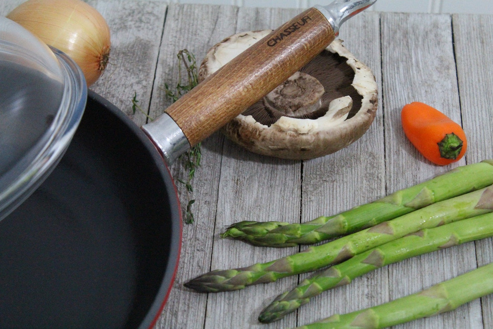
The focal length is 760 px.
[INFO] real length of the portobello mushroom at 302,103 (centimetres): 11
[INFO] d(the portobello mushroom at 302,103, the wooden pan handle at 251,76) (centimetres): 5
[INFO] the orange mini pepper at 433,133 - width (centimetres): 3
